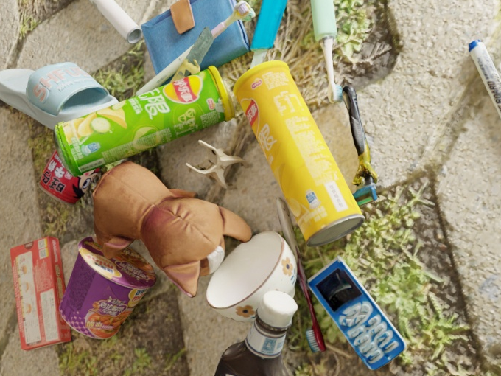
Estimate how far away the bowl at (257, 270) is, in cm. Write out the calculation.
Edge pixels: (208, 304), (293, 254)
Real size parallel to the image plane: about 11.3 cm
Size in pixels = sqrt((293 - 208)^2 + (304 - 254)^2) = 99 px
Focal length: about 680 px
Depth = focal length * real size / size in pixels = 680 * 11.3 / 99 = 77.6 cm
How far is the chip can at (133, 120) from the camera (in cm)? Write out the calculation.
Edge pixels: (58, 154), (227, 92)
Real size parallel to the image plane: about 22.4 cm
Size in pixels = sqrt((227 - 58)^2 + (154 - 92)^2) = 180 px
Depth = focal length * real size / size in pixels = 680 * 22.4 / 180 = 84.6 cm
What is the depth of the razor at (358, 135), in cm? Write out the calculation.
Edge pixels: (350, 85), (363, 204)
Real size parallel to the image plane: about 13.6 cm
Size in pixels = sqrt((363 - 350)^2 + (204 - 85)^2) = 120 px
Depth = focal length * real size / size in pixels = 680 * 13.6 / 120 = 77.1 cm
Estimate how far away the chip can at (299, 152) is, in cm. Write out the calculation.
Edge pixels: (255, 66), (340, 238)
Real size parallel to the image plane: about 22.1 cm
Size in pixels = sqrt((340 - 255)^2 + (238 - 66)^2) = 192 px
Depth = focal length * real size / size in pixels = 680 * 22.1 / 192 = 78.3 cm
